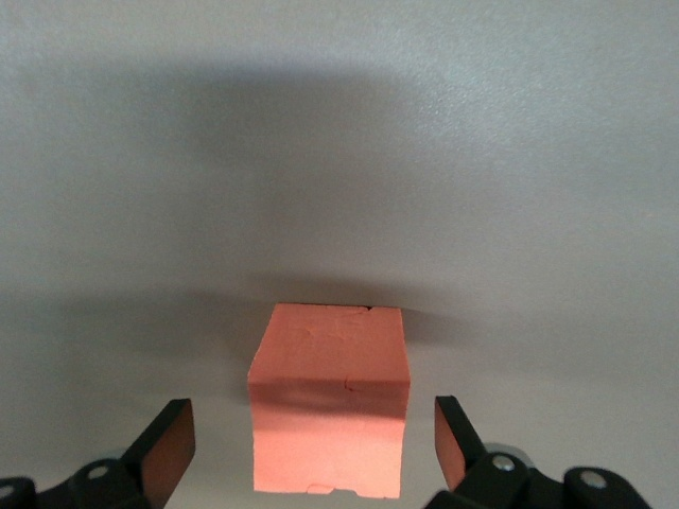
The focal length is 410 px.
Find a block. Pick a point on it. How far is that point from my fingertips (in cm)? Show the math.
Where the fingertips would meet: pixel (315, 405), depth ~ 16.4 cm
Block: pixel (329, 376), depth ~ 15.1 cm
Forward = object depth - fingertip depth = 15.1 - 16.4 = -1.3 cm
Right of the fingertips ~ 0.6 cm
Down from the fingertips ~ -1.5 cm
Distance = sqrt(forward**2 + right**2 + down**2) = sqrt((-1.3)**2 + 0.6**2 + (-1.5)**2) = 2.1 cm
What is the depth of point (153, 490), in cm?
11.7
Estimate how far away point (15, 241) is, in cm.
20.1
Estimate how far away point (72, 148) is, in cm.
18.4
